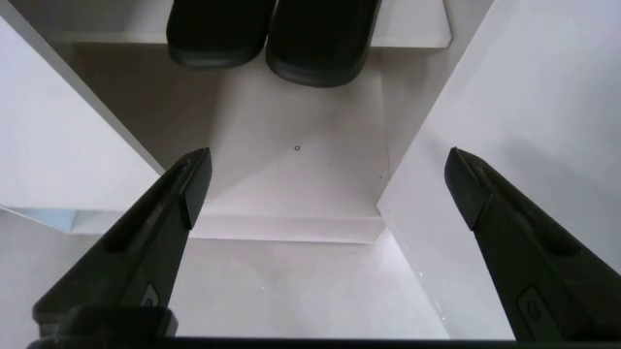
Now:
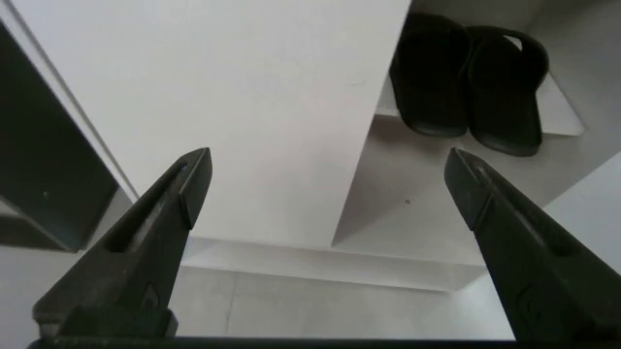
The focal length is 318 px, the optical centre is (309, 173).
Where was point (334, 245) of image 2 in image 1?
[209, 206]
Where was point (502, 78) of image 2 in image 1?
out of view
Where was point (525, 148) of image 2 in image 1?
[335, 74]
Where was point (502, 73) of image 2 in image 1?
out of view
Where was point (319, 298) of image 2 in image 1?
[227, 257]
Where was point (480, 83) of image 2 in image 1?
out of view
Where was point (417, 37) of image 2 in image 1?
out of view
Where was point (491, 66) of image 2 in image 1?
out of view
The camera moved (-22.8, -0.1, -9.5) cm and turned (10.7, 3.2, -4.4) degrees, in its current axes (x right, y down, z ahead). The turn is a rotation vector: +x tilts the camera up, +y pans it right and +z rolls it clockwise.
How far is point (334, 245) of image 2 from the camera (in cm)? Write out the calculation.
Same point in image 1: (209, 206)
Lens distortion: small
Without the rotation = (209, 206) rotated by (-10.7, -3.2, 4.4) degrees = (180, 260)
Disparity in x = 180 - 334 = -154 px
Pixels from centre = 180 - 309 = -129 px
Depth = (focal length * move right - pixels from centre * move ahead) / disparity = (318 * (-22.8) - (-129) * (-9.5)) / (-154) = (-7250.4 - 1225.5) / (-154) = -8475.9 / (-154) = 55.0 cm
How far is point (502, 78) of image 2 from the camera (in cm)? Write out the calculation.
Same point in image 1: out of view, so can't triangulate
Depth: about 38.9 cm
